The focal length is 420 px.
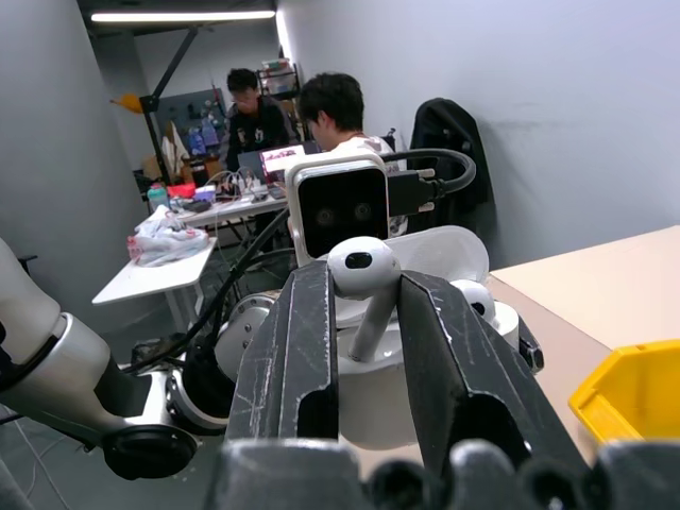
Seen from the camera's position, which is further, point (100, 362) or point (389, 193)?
point (100, 362)

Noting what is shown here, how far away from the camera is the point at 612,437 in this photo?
300 mm

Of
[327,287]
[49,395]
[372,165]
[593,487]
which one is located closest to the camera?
[593,487]

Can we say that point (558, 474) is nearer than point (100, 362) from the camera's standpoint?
Yes

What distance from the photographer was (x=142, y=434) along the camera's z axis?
29.0cm

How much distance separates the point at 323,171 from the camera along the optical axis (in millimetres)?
179

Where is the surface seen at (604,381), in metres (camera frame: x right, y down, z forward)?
(0.212, 0.099, 0.326)

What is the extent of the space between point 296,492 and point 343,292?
2.33 inches

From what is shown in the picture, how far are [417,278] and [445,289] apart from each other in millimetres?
11

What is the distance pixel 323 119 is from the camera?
1.292 meters

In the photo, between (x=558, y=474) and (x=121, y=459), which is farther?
(x=121, y=459)

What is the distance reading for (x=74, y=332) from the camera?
271mm

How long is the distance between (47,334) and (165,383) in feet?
0.298

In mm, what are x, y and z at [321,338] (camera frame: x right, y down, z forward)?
(-2, 13, 65)

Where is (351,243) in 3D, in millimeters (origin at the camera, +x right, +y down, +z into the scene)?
(4, -3, 102)

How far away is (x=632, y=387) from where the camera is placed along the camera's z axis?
0.327 meters

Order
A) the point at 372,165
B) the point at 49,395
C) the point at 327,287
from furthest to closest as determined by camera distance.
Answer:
the point at 49,395 → the point at 372,165 → the point at 327,287

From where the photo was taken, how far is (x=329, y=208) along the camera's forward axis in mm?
184

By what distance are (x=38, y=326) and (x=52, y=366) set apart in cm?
2.5

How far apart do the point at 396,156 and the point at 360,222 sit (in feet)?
0.144

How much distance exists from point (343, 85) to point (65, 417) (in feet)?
3.882

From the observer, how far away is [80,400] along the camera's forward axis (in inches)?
10.58

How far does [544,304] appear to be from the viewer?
1.874 ft
